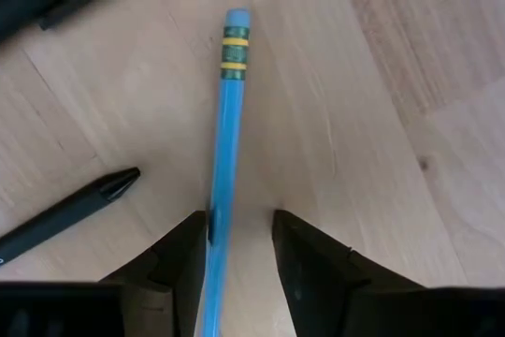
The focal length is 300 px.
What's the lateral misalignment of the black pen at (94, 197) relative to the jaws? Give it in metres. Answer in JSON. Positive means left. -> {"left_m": 0.052}
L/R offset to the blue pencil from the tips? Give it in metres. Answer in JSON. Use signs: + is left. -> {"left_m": 0.004}
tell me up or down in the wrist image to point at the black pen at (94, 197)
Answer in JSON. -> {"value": "up"}
